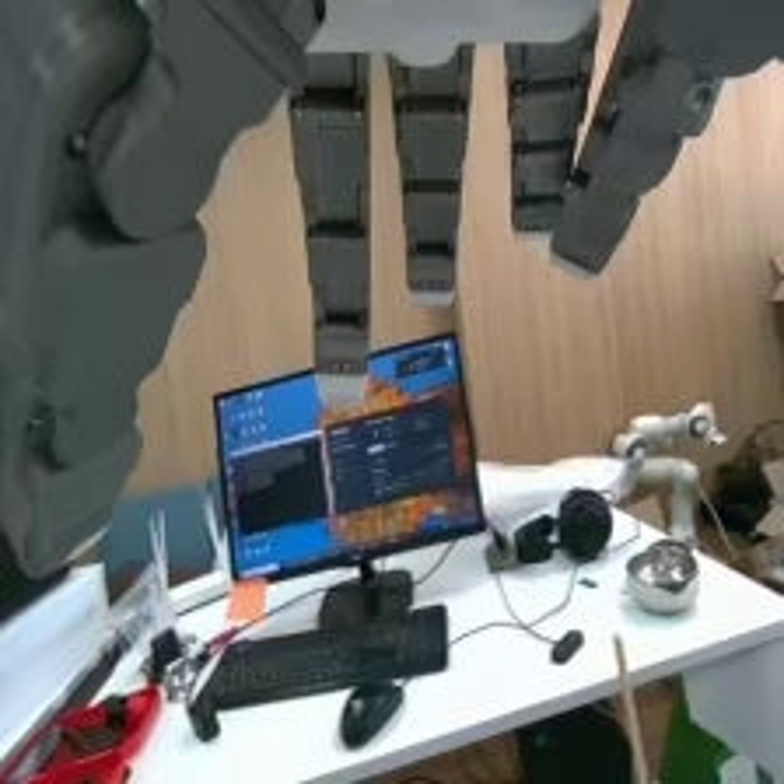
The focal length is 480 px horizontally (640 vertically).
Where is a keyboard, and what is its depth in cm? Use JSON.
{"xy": [414, 642], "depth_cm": 82.0}
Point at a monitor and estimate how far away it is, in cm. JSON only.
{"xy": [309, 484], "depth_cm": 101.1}
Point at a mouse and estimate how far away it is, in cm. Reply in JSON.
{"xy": [369, 708], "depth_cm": 66.8}
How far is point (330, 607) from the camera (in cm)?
101.1
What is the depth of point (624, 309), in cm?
261.7
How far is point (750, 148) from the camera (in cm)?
271.2
